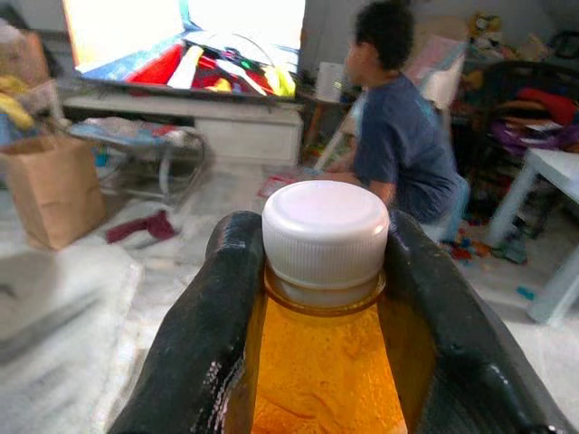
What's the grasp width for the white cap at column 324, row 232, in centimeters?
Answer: I'd say 2.6 centimeters.
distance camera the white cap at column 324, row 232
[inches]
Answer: Around 2.8 inches.
